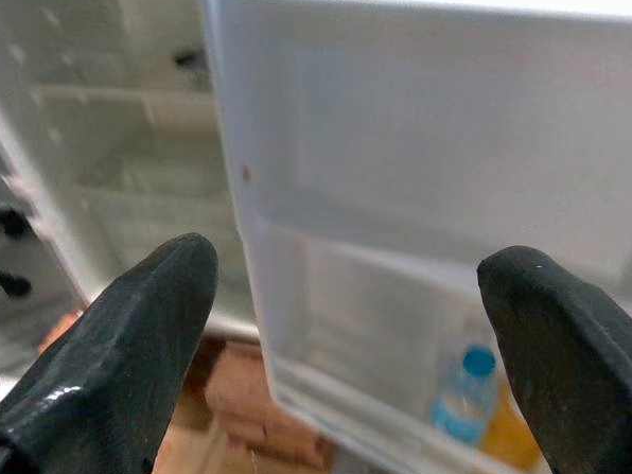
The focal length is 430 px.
Query: Point (123, 308) — depth in cm? Number only.
Result: 6.7
Query: What's the extra depth of point (87, 275) beyond point (390, 242) in cm? Number only.
Result: 42.9
Query: Is point (381, 245) at less than 70 cm from the camera? True or false?
Result: true
Query: What's the z-distance of point (401, 262) from the camera in cm? Number only.
Result: 37.1
Query: Let me know the depth of point (222, 448). I need it in cm. Number only.
Result: 87.8
